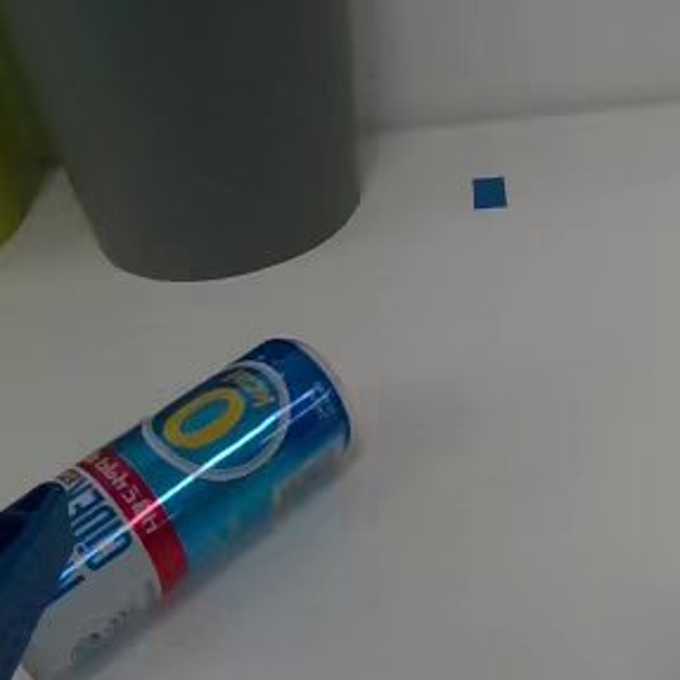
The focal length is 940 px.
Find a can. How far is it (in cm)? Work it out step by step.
Pixel: (214, 470)
Endpoints: (119, 438), (208, 563)
Size in the image = √((208 - 119)² + (563 - 438)²) = 153 px
Physical size ≈ 5.2 cm
Depth = focal length · physical size / size in the image = 940 · 5.2 / 153 = 31.9 cm
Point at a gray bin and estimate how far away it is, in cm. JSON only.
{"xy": [178, 5], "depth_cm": 41.2}
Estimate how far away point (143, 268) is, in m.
0.50
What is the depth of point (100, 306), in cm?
48.4
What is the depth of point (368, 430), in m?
0.38
